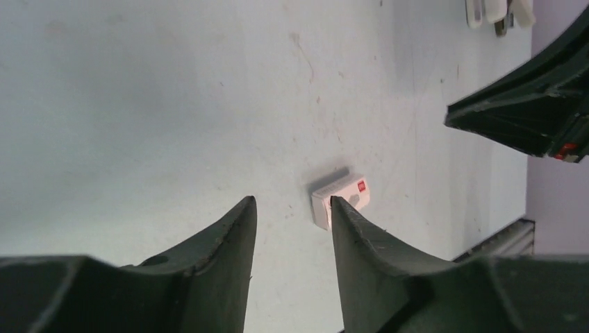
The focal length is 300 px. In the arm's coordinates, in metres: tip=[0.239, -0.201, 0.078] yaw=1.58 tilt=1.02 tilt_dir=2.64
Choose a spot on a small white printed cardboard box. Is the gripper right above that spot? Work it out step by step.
Small white printed cardboard box: pixel (349, 187)
Where the gripper would land: (229, 190)
Gap right in the image ≈ 0.102 m
Gap up in the image ≈ -0.004 m
Image right, in the arm's axes = (cos(yaw), sin(yaw)) = (cos(1.58), sin(1.58)) = (-0.009, 1.000)
Image up, in the arm's axes = (-sin(yaw), cos(yaw)) = (-1.000, -0.009)
Move = gap right * image right + gap up * image up = 0.102 * (-0.009, 1.000) + (-0.004) * (-1.000, -0.009) = (0.003, 0.102) m
Target = tip + move = (0.239, -0.201) + (0.003, 0.102) = (0.242, -0.099) m
Distance to move = sqrt(0.003^2 + 0.102^2) = 0.102 m
Lined up (within 0.02 m)? 0.102 >= 0.02, so no
